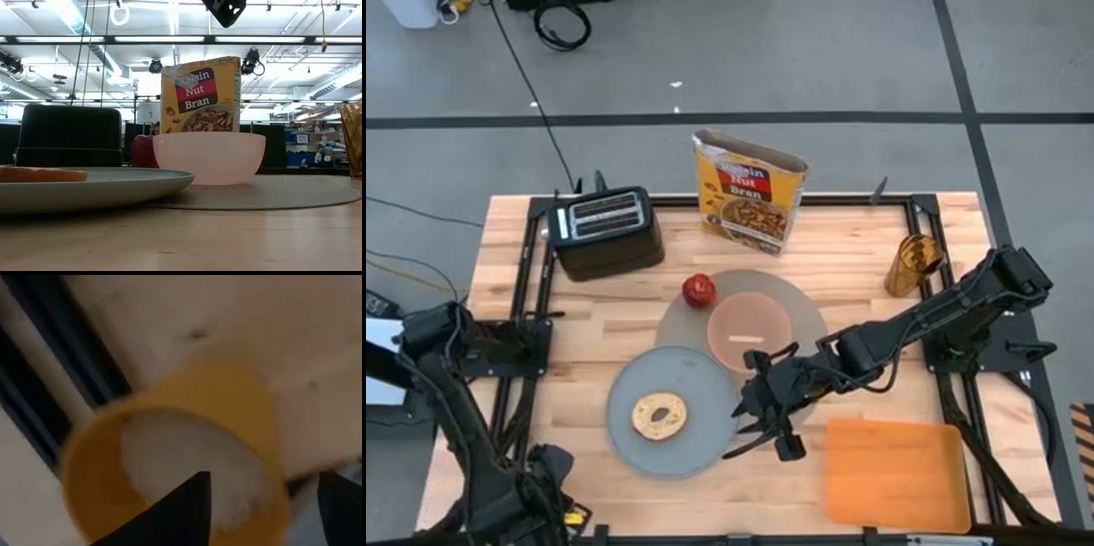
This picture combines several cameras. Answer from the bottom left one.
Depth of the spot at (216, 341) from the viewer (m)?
0.199 meters

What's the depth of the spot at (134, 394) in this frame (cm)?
23.0 centimeters

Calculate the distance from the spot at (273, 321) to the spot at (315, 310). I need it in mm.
23 millimeters

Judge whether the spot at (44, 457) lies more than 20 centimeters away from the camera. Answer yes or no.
yes

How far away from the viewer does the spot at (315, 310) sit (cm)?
17.5 centimeters

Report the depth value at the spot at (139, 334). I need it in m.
0.212 meters

